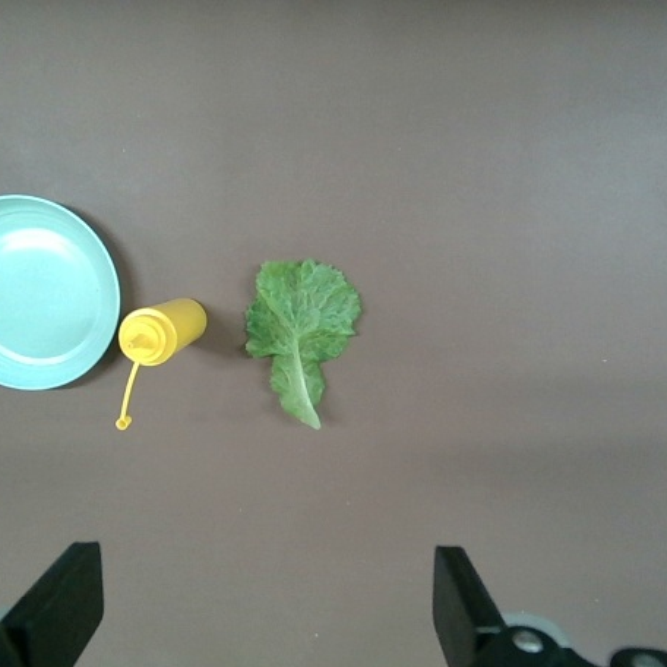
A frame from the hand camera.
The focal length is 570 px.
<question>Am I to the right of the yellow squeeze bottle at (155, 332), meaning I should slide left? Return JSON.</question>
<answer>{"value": true}</answer>
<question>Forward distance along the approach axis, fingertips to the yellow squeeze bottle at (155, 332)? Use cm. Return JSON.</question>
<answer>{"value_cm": 29.3}</answer>
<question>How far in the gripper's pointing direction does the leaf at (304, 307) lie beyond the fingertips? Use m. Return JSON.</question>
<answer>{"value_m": 0.421}</answer>
